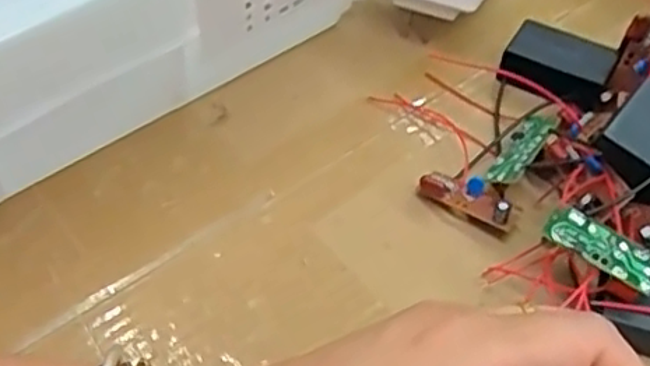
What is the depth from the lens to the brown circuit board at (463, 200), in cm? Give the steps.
Edge pixels: (421, 176), (510, 218)
True size across the line of sight ~ 4.3 cm
Size in the image = sqrt((510 - 421)**2 + (218 - 176)**2) = 98 px
Focal length ~ 770 px
Distance from the camera = focal length * true size / size in the image = 770 * 4.3 / 98 = 33.8 cm
